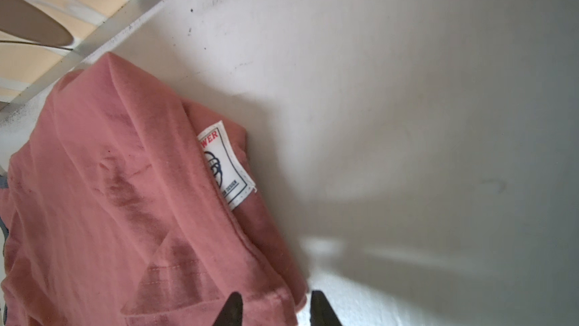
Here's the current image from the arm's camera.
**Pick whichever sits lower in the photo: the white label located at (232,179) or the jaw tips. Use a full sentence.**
In the photo, the jaw tips appear lower than the white label located at (232,179).

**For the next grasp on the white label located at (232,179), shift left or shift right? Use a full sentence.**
The lateral correction needed for the white label located at (232,179) is to the left.

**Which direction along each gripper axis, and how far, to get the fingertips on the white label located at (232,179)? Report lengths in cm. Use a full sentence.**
Measured from the fingertips in the end effector's frame, the white label located at (232,179) lies 2 centimeters left, 4 centimeters up and 3 centimeters forward.

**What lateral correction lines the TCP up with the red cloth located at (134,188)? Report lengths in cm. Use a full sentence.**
Relative to the jaws, the side-to-side position of the red cloth located at (134,188) is 10 centimeters left.

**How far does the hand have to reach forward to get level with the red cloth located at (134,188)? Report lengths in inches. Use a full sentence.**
The forward offset of the red cloth located at (134,188) from the gripper's fingertips along the gripper's axis is 3 inches.

